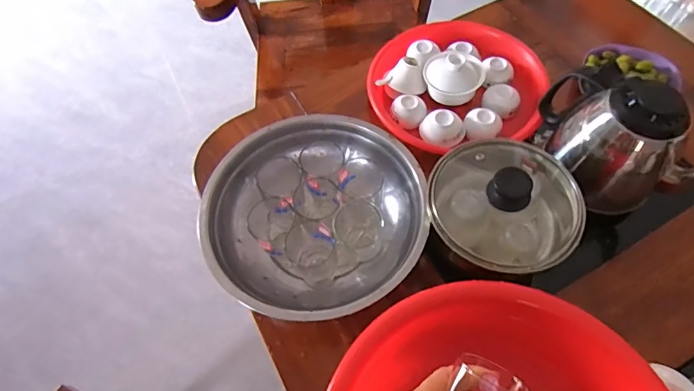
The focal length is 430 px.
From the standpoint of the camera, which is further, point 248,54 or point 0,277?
point 248,54

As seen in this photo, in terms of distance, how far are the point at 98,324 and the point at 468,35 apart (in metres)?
1.260

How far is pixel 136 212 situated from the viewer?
1.466 m

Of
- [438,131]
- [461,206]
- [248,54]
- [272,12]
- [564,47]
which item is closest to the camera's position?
[461,206]

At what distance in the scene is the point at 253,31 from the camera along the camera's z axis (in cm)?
124.5

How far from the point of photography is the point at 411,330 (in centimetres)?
41.7

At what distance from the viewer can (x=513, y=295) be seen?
1.360 feet

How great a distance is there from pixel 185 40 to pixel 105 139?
1.807 feet

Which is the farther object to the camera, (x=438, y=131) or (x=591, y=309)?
(x=438, y=131)

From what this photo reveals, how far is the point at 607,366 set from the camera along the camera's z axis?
39.5cm

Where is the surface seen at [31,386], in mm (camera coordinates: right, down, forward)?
(-871, 526, 1199)

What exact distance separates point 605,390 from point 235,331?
97.7 cm

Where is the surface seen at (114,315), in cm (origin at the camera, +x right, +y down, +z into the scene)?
(-68.4, 35.2, 127.9)

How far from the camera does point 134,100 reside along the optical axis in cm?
173.7

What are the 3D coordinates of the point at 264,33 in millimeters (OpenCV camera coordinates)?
(-243, -479, 1281)

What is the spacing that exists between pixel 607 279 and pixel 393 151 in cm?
29.2

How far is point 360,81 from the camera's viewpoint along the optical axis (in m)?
0.677

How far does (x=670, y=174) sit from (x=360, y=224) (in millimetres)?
350

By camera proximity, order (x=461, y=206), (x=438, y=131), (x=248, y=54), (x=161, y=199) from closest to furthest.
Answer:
(x=461, y=206) < (x=438, y=131) < (x=161, y=199) < (x=248, y=54)

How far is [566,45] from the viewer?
70.1 cm

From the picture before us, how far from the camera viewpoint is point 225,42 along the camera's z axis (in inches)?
70.80

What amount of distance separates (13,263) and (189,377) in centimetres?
71.7

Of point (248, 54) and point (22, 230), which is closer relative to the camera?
point (22, 230)
